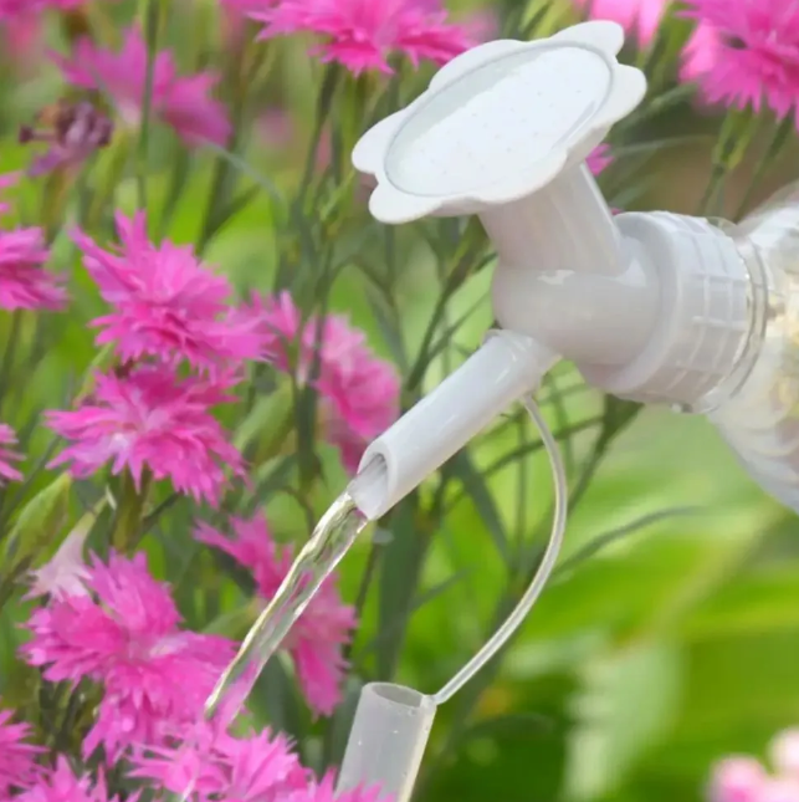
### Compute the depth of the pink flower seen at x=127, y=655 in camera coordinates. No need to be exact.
That's 32 centimetres.

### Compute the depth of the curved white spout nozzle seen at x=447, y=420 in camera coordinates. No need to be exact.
That's 30 centimetres.

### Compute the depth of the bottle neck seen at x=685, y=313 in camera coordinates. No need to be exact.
That's 31 centimetres.

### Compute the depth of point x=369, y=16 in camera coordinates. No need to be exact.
That's 35 centimetres.

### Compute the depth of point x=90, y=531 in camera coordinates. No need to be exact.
That's 35 centimetres.

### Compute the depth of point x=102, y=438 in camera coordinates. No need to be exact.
That's 33 centimetres.

